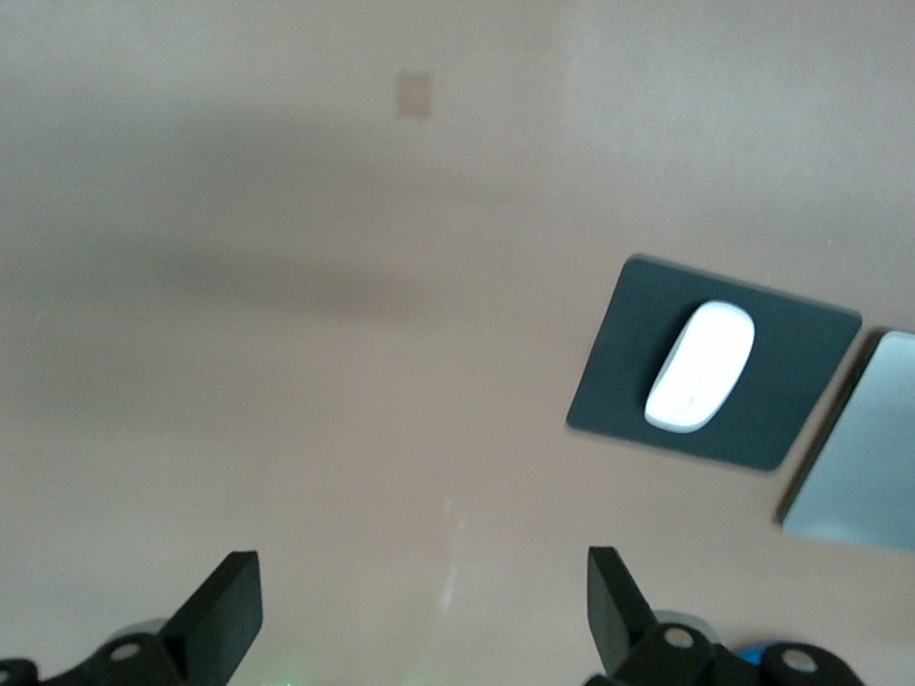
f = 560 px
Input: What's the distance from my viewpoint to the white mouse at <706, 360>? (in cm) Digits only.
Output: 43.4
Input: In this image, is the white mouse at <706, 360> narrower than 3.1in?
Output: Yes
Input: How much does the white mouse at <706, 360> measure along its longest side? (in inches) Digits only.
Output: 4.7
